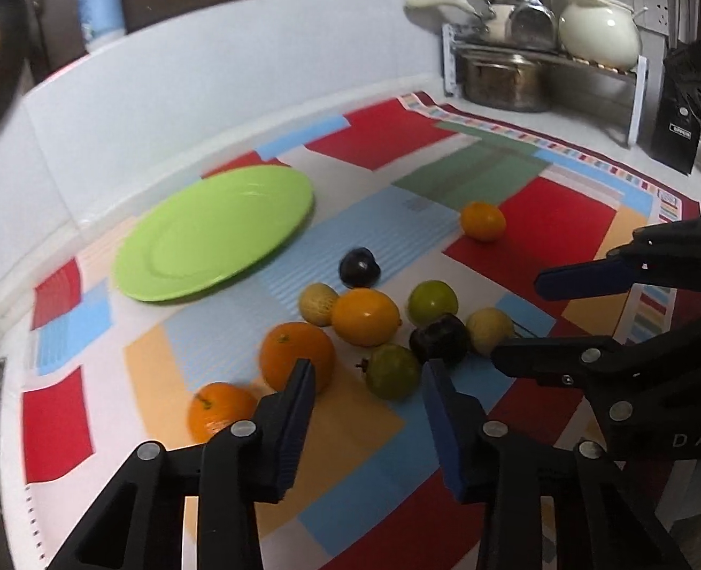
> State how much farther from the camera point [88, 321] is than point [367, 474].
112 millimeters
> How far is point [540, 241] to point [289, 407]?
232 millimeters
> Depth to point [289, 407], please.
91 millimeters
> From point [143, 331], how far is point [474, 283]?
254 millimeters
